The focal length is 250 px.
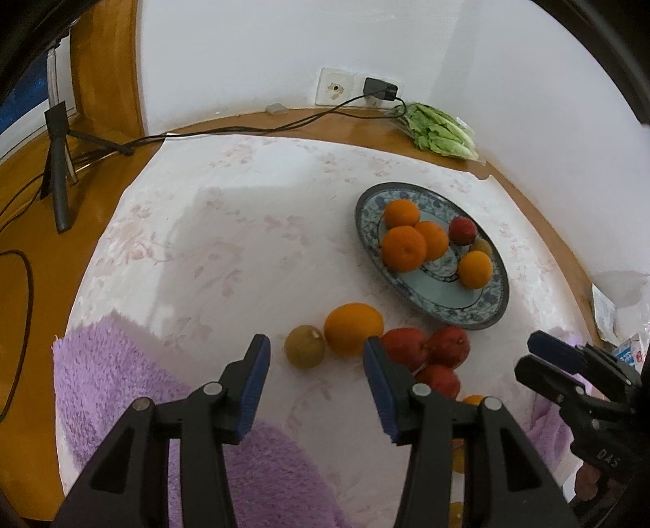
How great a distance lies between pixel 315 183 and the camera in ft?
0.82

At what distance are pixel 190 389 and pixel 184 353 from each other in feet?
0.07

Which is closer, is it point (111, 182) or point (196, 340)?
point (196, 340)

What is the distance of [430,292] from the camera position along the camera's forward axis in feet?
0.62

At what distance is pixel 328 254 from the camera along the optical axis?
0.20 m

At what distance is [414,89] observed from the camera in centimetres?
51.0

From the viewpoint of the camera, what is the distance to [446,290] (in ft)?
0.64

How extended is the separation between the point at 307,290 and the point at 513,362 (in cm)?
20.5

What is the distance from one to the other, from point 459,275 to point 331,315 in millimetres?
146

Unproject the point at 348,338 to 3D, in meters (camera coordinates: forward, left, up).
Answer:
(0.134, -0.018, -0.034)

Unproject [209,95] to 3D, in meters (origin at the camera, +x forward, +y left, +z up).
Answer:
(0.298, 0.173, 0.296)

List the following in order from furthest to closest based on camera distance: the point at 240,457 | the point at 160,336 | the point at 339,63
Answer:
1. the point at 339,63
2. the point at 160,336
3. the point at 240,457

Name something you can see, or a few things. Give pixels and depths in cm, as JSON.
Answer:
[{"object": "blue patterned plate", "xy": [440, 317], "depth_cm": 16.3}, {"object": "red apple", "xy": [463, 230], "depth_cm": 21.8}, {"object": "purple towel", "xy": [122, 386], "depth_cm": 9.3}, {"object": "kiwi", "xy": [304, 346], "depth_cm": 13.0}]

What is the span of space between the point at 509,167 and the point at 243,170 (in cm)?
66.8

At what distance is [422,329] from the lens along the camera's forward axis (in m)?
0.17

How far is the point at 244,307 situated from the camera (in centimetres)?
15.7

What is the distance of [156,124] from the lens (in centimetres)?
27.7
